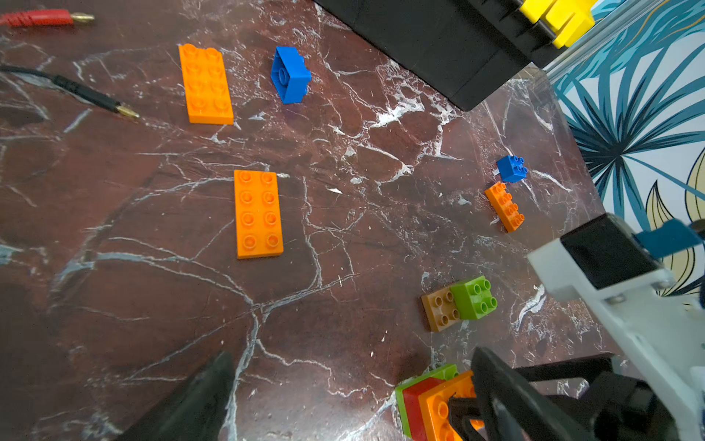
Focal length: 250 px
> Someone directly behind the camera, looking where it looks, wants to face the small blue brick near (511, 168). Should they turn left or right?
right
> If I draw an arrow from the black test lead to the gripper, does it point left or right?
right
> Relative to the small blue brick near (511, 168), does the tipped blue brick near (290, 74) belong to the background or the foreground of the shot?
the foreground
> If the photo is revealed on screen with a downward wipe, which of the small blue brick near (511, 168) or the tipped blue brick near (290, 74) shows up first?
the tipped blue brick
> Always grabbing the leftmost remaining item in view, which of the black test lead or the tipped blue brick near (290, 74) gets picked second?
the tipped blue brick
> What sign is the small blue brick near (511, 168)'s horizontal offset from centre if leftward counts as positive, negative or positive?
negative
